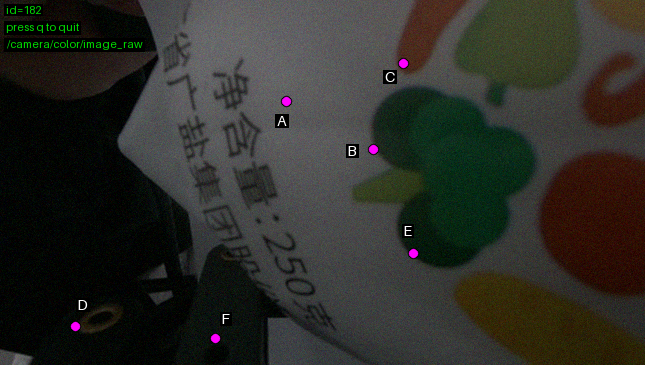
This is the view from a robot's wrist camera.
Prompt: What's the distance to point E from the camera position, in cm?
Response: 5.4

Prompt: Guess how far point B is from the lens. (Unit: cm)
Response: 5.2

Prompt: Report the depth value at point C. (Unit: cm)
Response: 4.8

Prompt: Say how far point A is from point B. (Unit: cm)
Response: 1.8

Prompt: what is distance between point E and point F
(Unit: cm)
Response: 4.3

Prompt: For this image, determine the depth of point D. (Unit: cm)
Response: 6.8

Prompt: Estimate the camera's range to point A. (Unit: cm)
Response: 5.7

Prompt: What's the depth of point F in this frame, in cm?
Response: 6.6

